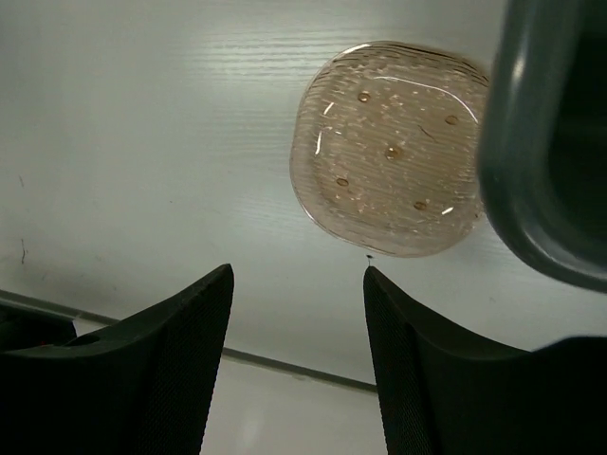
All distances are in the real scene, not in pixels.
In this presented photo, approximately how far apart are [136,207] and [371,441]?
33.9 cm

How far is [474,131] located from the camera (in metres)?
0.241

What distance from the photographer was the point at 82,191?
15.16 inches

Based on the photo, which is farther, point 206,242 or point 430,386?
point 206,242

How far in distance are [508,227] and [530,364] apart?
0.105 m

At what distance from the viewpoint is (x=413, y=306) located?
0.101 metres

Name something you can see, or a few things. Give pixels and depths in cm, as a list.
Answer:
- plate (394,147): 26.4 cm

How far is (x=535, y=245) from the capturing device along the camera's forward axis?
0.429 ft

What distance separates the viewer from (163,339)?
81 millimetres

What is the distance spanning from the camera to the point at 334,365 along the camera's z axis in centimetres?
36.8

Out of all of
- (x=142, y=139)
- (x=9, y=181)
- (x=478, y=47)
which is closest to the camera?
(x=478, y=47)

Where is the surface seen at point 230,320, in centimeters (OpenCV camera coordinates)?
(-8.5, 10.0, 38.8)

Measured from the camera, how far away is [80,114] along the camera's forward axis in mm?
347

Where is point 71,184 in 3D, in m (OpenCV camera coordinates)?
(-0.252, -0.042, 0.386)

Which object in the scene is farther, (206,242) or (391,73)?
(206,242)

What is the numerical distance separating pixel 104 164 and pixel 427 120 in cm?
30.2

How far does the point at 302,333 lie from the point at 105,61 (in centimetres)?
30.2

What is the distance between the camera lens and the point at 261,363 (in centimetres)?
39.6
